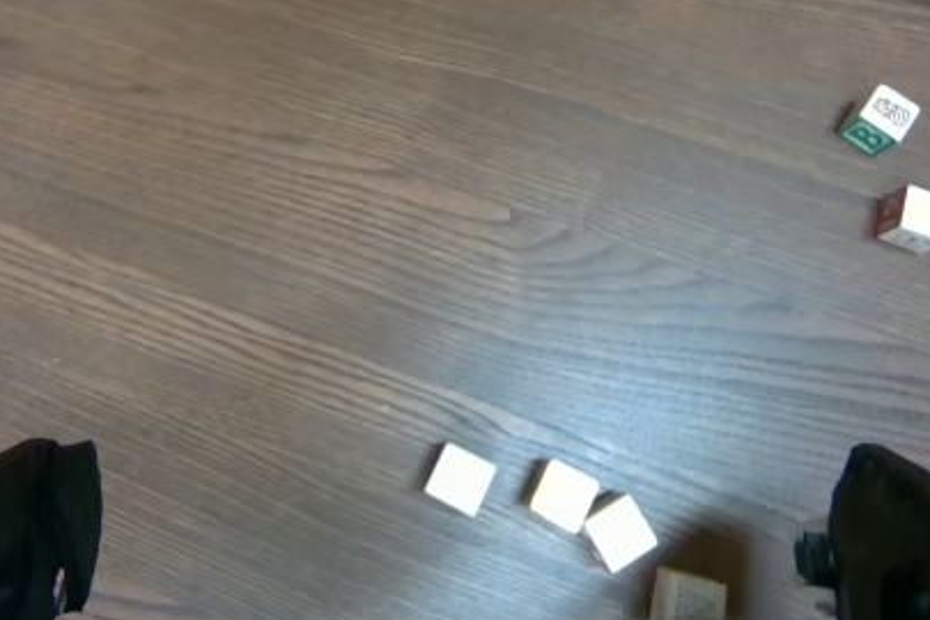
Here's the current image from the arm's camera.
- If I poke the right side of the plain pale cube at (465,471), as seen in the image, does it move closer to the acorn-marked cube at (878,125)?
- no
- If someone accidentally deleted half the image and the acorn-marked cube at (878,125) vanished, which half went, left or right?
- right
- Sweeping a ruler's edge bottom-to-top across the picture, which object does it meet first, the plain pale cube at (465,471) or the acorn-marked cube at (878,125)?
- the plain pale cube
